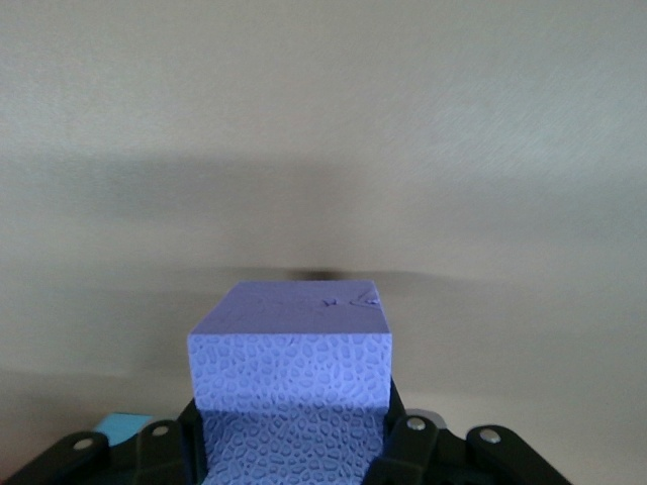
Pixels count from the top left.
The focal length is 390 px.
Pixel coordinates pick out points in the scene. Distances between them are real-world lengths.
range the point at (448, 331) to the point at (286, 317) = 4.2 in
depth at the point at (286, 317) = 5.2 in
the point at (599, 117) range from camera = 7.0 in
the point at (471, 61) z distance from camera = 6.9 in
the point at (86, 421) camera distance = 8.7 in
